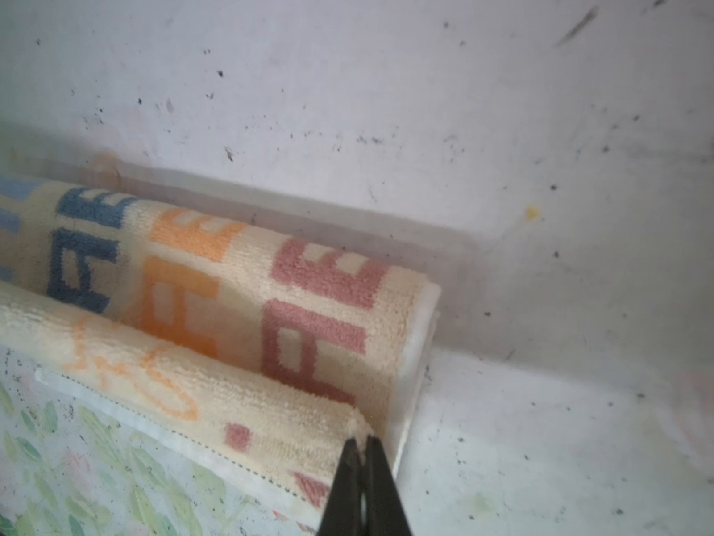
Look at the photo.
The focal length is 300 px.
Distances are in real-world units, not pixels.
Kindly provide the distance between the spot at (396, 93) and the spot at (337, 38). I'd say 3.0 centimetres.
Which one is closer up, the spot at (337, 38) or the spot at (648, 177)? It's the spot at (648, 177).
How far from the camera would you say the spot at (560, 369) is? It's 10.5 centimetres away.
